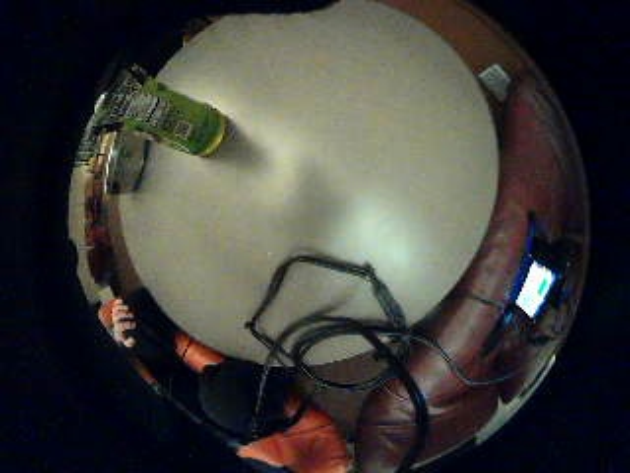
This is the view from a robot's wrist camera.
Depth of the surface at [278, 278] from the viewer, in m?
Roughly 0.157 m.
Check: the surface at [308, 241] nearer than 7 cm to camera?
No.
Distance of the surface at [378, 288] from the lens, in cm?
Roughly 15.3 cm.
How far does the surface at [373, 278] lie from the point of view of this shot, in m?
Roughly 0.152 m.
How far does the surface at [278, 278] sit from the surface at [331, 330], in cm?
Roughly 8.9 cm.
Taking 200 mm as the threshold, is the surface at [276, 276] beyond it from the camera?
No.
